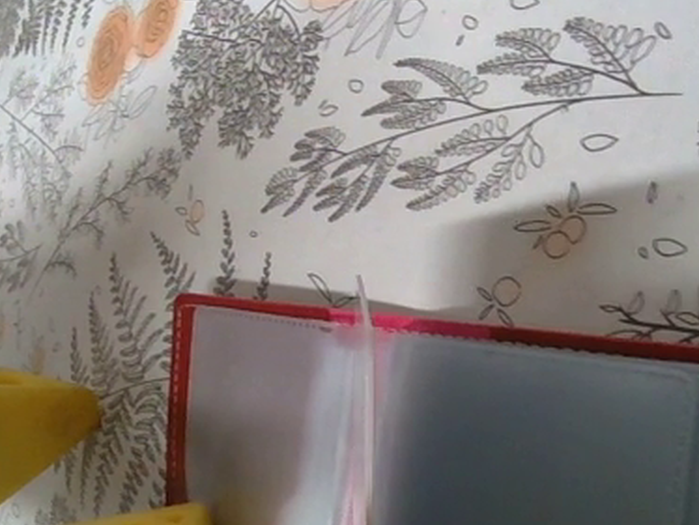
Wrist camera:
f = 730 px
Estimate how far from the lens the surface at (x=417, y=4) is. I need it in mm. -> That's 169 mm.
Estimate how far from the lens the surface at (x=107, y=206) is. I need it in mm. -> That's 277 mm.
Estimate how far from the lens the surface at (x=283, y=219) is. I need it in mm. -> That's 192 mm.
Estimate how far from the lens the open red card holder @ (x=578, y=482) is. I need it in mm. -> That's 111 mm.
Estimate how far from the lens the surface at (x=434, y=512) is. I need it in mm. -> That's 130 mm.
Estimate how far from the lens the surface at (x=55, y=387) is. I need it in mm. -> That's 237 mm.
